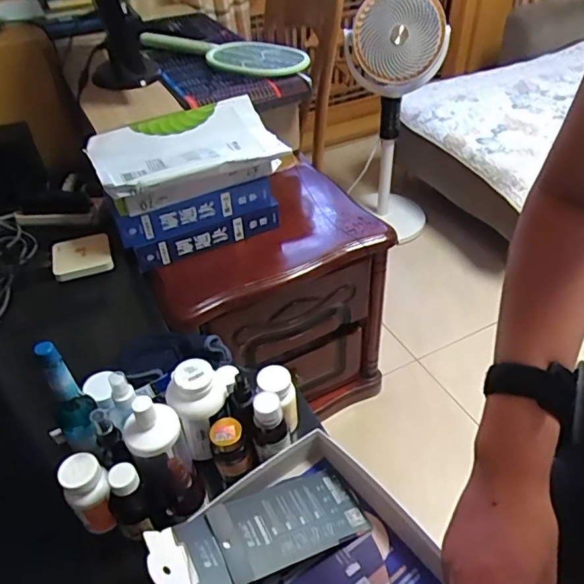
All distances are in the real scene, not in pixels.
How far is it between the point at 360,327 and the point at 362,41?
0.881 meters

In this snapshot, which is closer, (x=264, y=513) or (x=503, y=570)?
(x=503, y=570)

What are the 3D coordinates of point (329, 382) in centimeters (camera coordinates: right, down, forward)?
(9.6, 23.4, 135.5)

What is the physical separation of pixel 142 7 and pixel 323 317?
1.178m

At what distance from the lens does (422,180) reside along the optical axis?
2.036 metres

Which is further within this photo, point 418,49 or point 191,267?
point 418,49

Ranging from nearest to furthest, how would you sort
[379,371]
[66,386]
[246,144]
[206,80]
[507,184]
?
[66,386] → [246,144] → [206,80] → [379,371] → [507,184]

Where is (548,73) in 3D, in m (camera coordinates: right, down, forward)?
(0.993, -0.845, 2.027)

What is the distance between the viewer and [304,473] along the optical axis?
0.681m

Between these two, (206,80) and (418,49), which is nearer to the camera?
(206,80)

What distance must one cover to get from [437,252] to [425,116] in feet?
1.595

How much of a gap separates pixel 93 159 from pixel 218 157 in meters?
0.227

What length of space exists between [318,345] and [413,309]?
599 millimetres

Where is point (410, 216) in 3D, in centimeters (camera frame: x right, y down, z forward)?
(44.5, -28.2, 196.2)

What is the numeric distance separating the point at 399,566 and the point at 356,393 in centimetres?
81.8

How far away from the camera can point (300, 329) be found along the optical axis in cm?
115.9

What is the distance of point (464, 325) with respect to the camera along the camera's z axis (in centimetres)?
160.8

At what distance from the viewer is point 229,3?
191.7cm

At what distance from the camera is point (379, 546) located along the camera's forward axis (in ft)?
2.001

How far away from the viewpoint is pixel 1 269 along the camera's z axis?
3.221 ft

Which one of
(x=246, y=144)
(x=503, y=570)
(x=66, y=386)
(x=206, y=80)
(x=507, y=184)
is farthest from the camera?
(x=507, y=184)

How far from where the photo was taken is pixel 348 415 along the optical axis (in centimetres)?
139.0

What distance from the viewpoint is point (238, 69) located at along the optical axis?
1261mm
